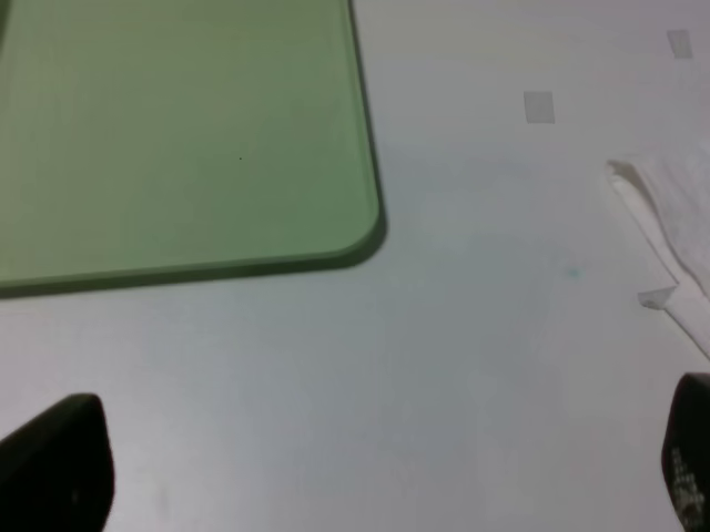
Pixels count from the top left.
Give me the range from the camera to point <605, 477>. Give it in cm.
11.8 cm
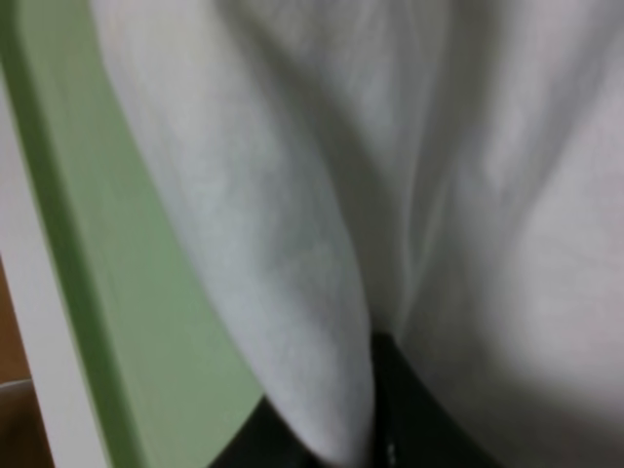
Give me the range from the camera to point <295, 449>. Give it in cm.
8.3 cm
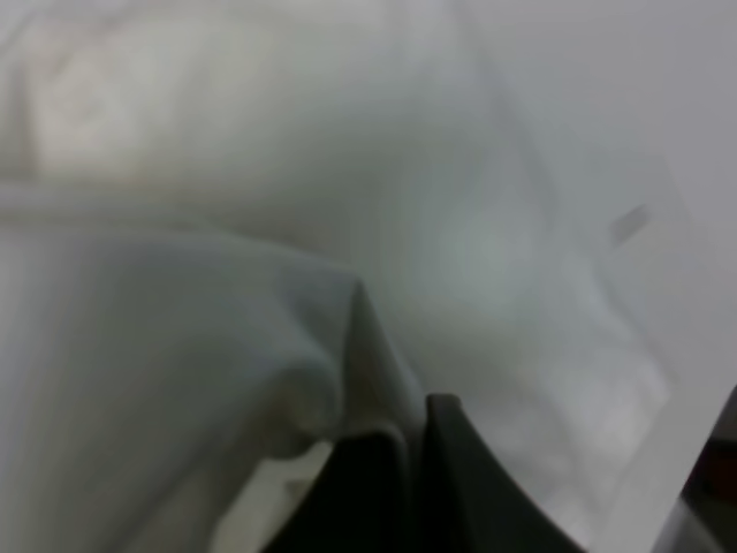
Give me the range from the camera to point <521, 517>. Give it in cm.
8.5 cm
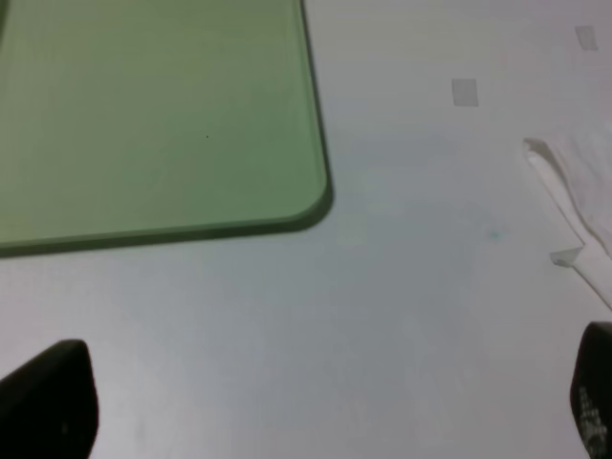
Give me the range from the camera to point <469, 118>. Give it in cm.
47.4 cm
